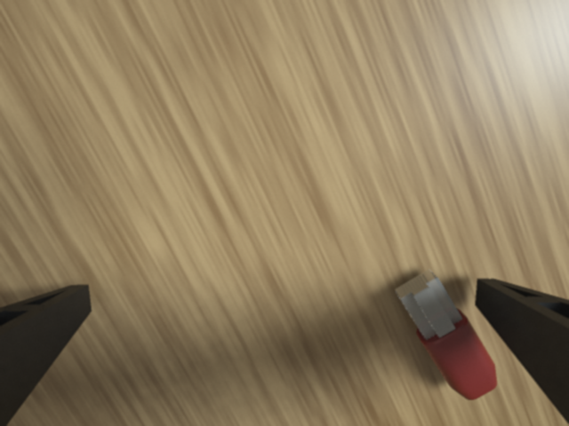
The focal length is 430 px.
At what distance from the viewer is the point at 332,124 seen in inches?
4.61

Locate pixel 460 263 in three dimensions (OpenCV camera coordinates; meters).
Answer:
(0.052, 0.015, 0.127)

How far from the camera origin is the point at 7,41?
11.0 centimetres

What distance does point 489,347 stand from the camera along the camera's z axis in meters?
0.133

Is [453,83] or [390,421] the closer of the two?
[453,83]

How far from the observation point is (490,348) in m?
0.133

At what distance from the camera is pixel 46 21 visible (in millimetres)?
110

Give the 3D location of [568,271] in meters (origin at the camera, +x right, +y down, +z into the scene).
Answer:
(0.084, 0.017, 0.128)

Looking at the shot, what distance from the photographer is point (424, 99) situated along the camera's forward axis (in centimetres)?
11.6

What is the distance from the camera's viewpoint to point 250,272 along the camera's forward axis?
12.6 centimetres

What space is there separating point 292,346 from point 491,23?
105mm

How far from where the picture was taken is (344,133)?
11.8 cm

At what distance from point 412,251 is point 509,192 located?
0.104 ft

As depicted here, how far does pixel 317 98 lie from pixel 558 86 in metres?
0.065

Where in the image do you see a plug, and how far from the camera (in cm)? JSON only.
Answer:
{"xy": [448, 336], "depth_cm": 11.8}

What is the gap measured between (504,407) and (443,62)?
10.9 centimetres

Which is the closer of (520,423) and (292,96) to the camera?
(292,96)
